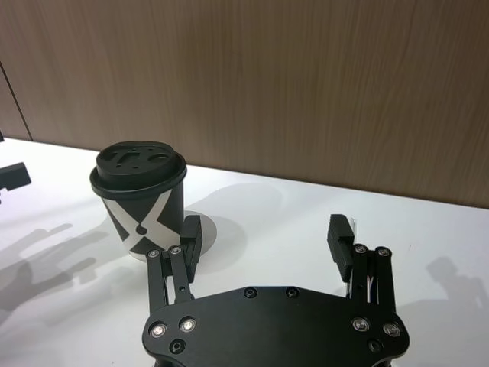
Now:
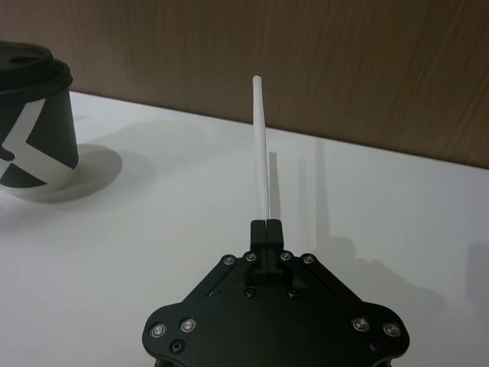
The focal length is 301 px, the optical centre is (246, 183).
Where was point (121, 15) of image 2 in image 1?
[207, 103]
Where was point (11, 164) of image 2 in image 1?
[144, 237]
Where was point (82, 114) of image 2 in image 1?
hidden
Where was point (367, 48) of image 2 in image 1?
[426, 117]
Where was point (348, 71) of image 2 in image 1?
[409, 136]
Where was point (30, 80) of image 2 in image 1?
[163, 176]
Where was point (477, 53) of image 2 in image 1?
out of view
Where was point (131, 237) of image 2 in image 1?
hidden
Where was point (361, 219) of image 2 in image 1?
[437, 276]
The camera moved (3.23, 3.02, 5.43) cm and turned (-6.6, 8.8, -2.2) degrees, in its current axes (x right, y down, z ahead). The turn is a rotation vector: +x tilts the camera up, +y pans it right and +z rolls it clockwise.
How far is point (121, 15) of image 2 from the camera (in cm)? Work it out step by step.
Match in image 1: (207, 103)
Lens distortion: small
With the camera's turn undone = (207, 103) rotated by (6.6, -8.8, 2.2) degrees = (160, 59)
Disparity in y = 59 - 15 = 44 px
Pixels from centre = 59 - 183 = -124 px
Depth = (focal length · move down - pixels from centre · move ahead) / disparity = (301 · 3.02 - (-124) · 5.43) / 44 = (909.02 - (-673.32)) / 44 = 1582.34 / 44 = 36.0 cm
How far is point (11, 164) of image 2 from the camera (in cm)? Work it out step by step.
Match in image 1: (144, 237)
Lens distortion: small
With the camera's turn undone = (144, 237) rotated by (6.6, -8.8, 2.2) degrees = (90, 199)
Disparity in x = 90 - 11 = 79 px
Pixels from centre = 90 - 246 = -156 px
Depth = (focal length · move right - pixels from centre · move ahead) / disparity = (301 · 3.23 - (-156) · 5.43) / 79 = (972.23 - (-847.08)) / 79 = 1819.31 / 79 = 23.0 cm
